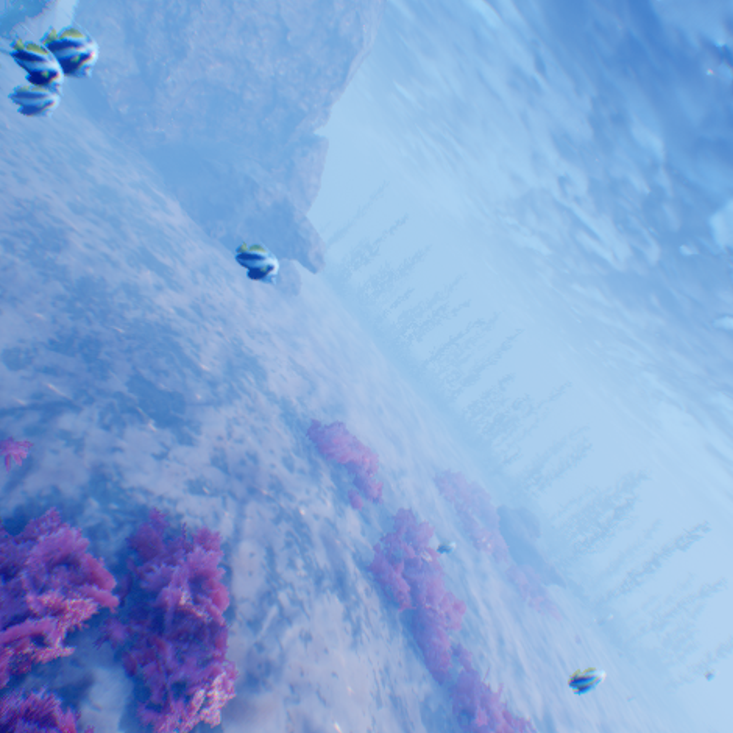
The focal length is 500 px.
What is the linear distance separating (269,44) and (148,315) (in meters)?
13.9

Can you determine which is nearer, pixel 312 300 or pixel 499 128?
pixel 499 128

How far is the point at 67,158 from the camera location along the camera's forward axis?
13.2 m

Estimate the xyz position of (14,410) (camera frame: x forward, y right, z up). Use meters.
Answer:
(7.09, -4.79, -0.59)

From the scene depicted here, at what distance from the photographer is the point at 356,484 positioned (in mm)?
13211

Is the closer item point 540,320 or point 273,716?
point 273,716

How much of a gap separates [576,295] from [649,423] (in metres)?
18.6

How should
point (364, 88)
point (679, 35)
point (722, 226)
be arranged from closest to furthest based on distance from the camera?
1. point (679, 35)
2. point (722, 226)
3. point (364, 88)

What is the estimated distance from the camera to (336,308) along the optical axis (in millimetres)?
31646

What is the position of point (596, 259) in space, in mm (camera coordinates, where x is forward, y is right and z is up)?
(25476, 12118, 5641)

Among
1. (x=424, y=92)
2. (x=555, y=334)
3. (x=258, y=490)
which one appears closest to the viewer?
(x=258, y=490)

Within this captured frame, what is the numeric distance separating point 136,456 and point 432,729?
6.58m

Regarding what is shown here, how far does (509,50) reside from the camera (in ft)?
57.2

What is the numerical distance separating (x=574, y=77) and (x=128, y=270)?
14369 mm

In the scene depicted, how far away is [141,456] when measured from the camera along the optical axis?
7.94 metres

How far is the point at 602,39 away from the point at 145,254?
1338 cm

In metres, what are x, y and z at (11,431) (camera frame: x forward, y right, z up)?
(6.85, -4.66, -0.84)

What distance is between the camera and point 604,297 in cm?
2895

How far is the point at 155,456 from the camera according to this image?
26.7ft

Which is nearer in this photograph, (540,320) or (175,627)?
(175,627)

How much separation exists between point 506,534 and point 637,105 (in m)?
17.7

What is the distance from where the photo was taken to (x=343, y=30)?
64.4 ft

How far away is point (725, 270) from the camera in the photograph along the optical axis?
1593cm
